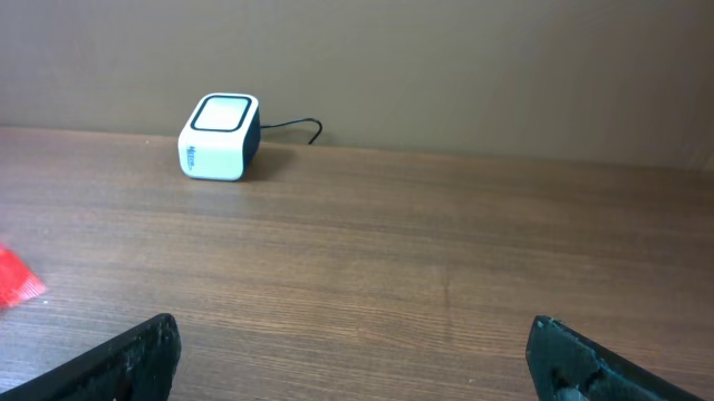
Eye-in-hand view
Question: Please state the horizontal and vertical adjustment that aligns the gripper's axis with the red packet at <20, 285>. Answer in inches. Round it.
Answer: Left by 12 inches / down by 5 inches

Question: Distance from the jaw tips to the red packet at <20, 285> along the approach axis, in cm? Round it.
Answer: Approximately 18 centimeters

